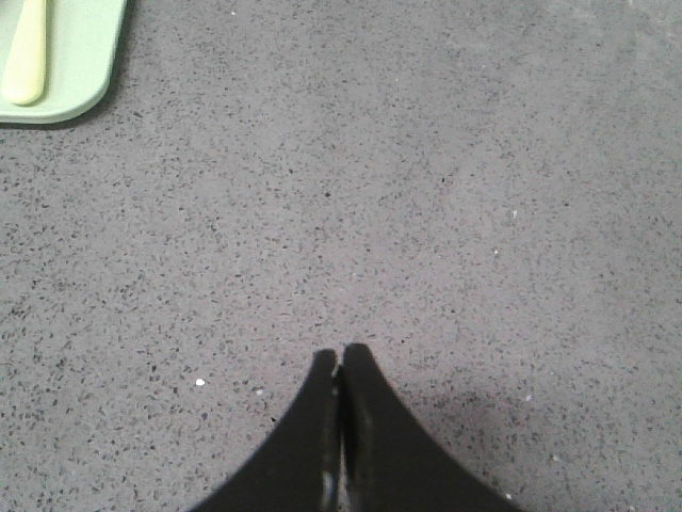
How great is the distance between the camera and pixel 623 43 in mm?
412

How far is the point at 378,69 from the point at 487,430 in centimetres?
24.2

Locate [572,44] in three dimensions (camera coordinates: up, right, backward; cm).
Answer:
(15.2, 17.9, -40.4)

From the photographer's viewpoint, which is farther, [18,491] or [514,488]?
[514,488]

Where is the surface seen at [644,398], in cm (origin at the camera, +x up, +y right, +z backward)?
(-7.8, 15.5, -26.8)

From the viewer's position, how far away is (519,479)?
24.1cm

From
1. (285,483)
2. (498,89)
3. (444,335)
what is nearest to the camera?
(285,483)

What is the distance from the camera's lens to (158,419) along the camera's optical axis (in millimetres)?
235

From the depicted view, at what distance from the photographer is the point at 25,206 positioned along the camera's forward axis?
280 mm

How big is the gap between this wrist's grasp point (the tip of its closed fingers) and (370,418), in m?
0.03

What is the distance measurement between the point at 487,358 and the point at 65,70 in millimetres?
300

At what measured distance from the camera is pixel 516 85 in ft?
1.22

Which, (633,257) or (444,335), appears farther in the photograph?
(633,257)

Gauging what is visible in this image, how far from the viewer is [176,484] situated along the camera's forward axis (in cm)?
22.3

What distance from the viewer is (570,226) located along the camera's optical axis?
316mm

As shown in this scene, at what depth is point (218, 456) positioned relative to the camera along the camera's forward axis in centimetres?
23.0

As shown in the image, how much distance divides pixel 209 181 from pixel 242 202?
2.3 cm

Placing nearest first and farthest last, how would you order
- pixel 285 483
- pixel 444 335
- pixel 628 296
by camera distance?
1. pixel 285 483
2. pixel 444 335
3. pixel 628 296

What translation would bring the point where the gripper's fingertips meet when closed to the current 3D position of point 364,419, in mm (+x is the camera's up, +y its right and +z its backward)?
(4, 1, 33)

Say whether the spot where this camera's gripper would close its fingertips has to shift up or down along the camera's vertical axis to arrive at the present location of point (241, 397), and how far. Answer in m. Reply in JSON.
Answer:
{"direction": "down", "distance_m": 0.039}

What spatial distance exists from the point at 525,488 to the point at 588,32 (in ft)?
1.13

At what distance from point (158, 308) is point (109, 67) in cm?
15.8

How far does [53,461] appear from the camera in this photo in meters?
0.22

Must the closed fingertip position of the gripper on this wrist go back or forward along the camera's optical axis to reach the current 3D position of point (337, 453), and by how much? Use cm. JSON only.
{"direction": "back", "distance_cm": 3.5}

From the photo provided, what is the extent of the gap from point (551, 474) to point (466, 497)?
0.701ft

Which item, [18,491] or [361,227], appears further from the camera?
[361,227]

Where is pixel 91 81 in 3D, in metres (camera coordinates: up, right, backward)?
(0.096, -0.147, -0.315)
